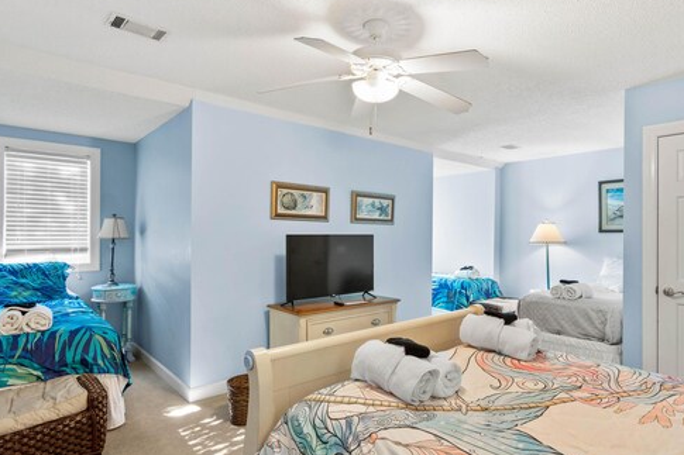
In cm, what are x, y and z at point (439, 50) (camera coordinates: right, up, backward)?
(60, 109, -258)

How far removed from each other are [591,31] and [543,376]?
191 cm

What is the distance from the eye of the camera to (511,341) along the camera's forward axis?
2037 mm

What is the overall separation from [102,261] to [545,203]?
577 cm

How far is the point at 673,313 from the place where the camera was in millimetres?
2847

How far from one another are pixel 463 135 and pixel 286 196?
2.24 metres

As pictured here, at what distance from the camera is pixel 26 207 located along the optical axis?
14.2 feet

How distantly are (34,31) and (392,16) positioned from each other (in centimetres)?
206

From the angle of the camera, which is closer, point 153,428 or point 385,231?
point 153,428

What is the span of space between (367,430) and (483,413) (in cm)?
43

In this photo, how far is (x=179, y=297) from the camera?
3.67 meters

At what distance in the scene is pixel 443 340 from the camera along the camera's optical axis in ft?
7.88

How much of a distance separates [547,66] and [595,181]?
343 centimetres

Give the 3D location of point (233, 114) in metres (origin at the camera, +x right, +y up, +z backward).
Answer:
(-0.90, 0.95, -3.67)

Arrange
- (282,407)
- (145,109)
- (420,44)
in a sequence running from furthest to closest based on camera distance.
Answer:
(145,109), (420,44), (282,407)

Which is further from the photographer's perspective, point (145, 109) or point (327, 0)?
point (145, 109)

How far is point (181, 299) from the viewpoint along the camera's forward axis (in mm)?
3635

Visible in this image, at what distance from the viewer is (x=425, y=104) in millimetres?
3741

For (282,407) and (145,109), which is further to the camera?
(145,109)

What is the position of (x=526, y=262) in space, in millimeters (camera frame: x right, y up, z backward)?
(2833, -539, -6292)

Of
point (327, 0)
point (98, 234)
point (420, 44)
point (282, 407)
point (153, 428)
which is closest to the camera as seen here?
point (282, 407)

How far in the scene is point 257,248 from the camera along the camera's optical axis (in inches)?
149

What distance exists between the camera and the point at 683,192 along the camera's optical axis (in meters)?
2.81
